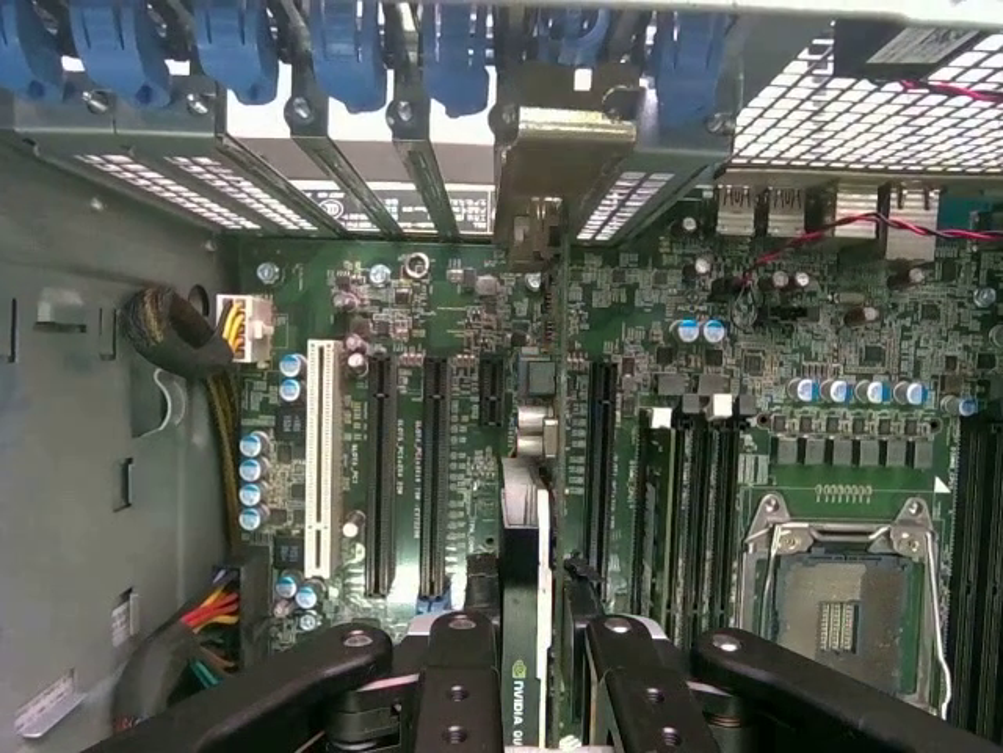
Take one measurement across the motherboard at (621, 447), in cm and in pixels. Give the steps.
True span ~ 27.4 cm
Edges: (241, 415), (957, 477)
Span in the image = sqrt((957 - 241)**2 + (477 - 415)**2) = 719 px
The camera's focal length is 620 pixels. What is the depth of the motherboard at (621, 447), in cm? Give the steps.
Depth = focal length * true span / span in the image = 620 * 27.4 / 719 = 23.6 cm
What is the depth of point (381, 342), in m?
0.232
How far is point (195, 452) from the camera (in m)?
0.213
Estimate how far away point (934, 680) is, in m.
0.236
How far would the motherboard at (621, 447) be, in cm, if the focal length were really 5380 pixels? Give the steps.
Depth = focal length * true span / span in the image = 5380 * 27.4 / 719 = 205.0 cm
